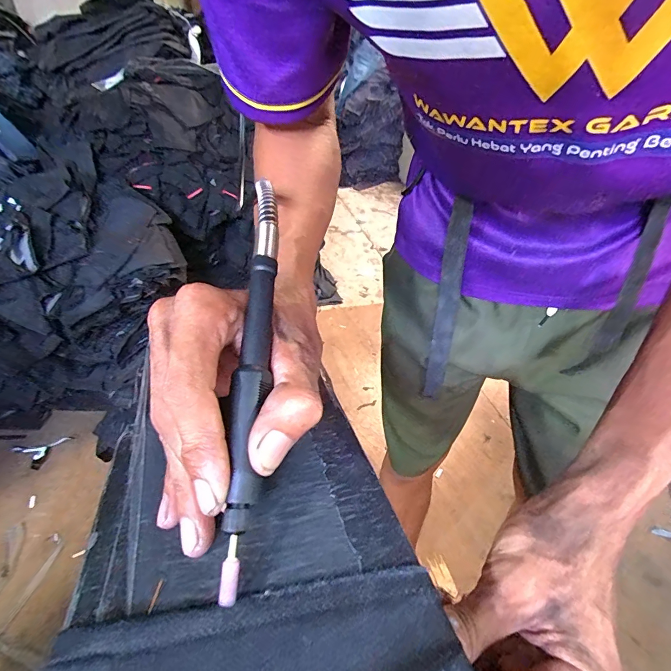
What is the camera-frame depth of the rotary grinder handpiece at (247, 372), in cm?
18.8
